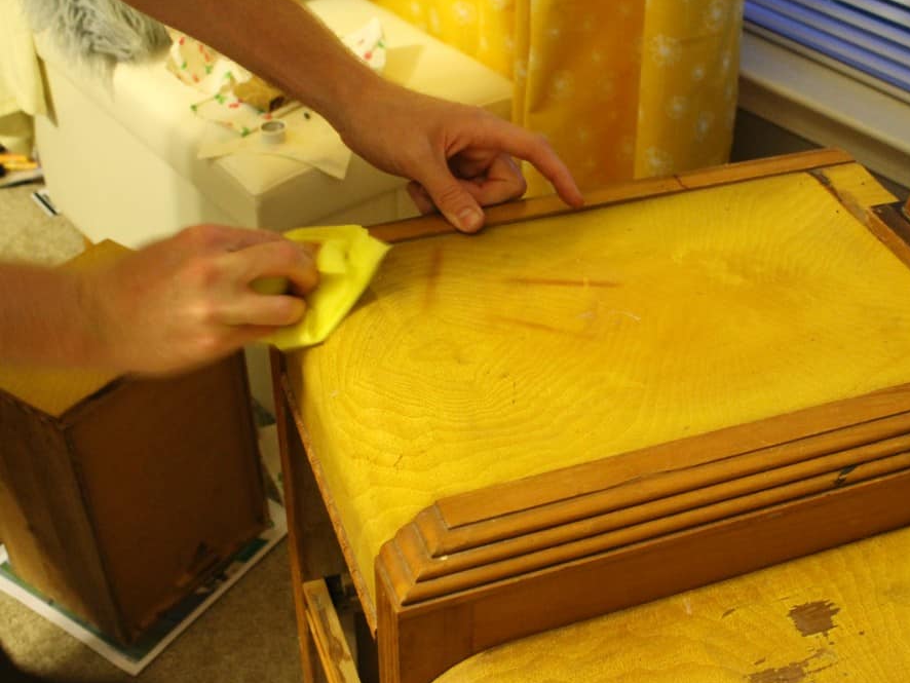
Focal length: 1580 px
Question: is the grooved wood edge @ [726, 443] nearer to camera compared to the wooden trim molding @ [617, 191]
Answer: yes

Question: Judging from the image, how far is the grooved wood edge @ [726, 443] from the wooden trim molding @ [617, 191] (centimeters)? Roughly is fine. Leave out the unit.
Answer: 29

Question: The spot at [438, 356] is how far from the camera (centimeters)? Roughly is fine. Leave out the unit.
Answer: 100

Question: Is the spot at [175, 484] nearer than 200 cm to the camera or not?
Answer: yes

